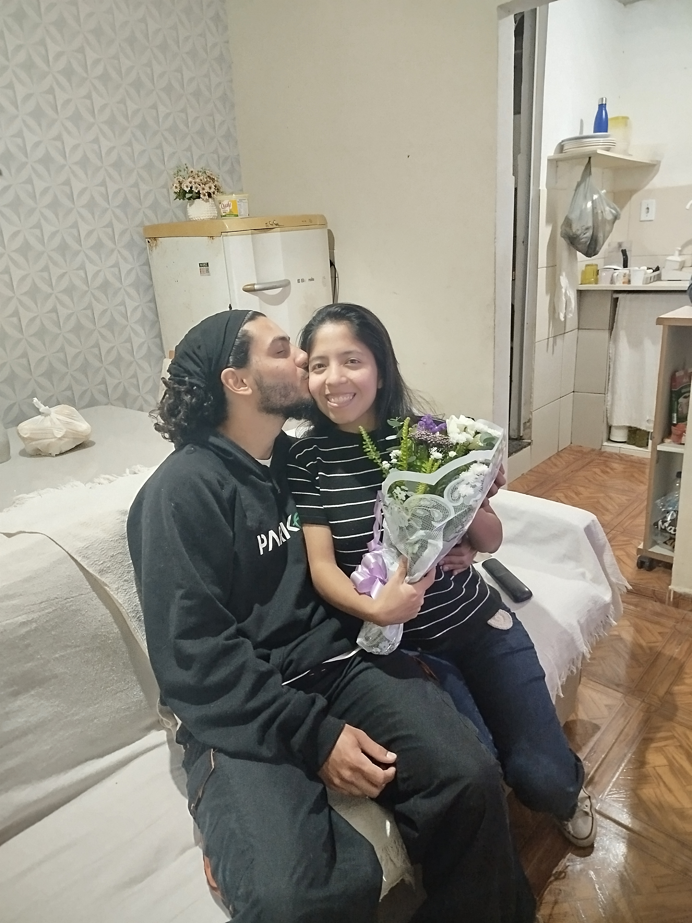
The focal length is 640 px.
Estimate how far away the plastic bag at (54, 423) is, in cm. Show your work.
Edges: (17, 427), (91, 426)
Actual size ≈ 20.9 cm
Size in pixels = √((91 - 17)² + (427 - 426)²) = 74 px
Depth = focal length × actual size / size in pixels = 640 × 20.9 / 74 = 180.8 cm
